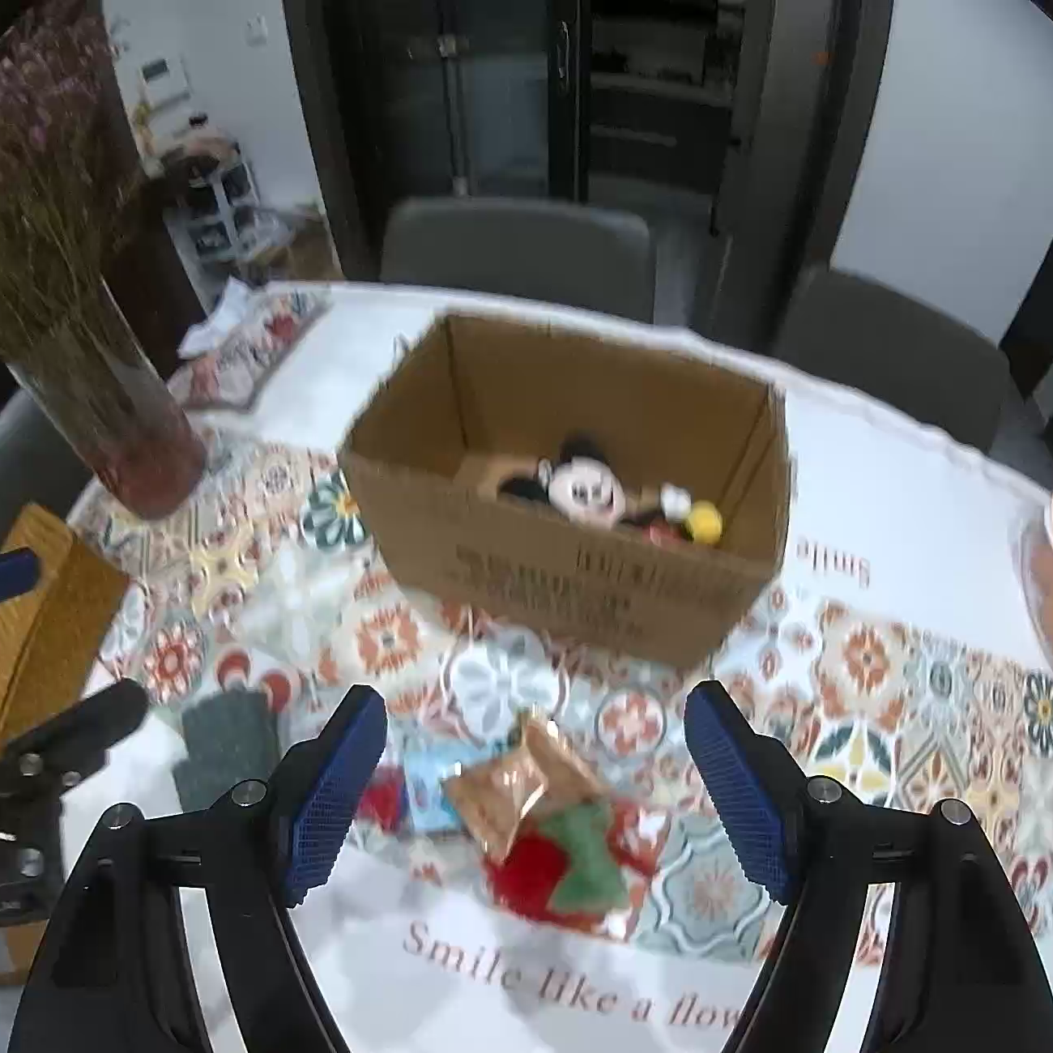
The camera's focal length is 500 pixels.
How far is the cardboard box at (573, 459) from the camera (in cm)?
32.9
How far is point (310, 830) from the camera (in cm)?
7.3
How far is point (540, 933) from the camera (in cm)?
25.3
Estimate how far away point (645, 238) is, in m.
0.48
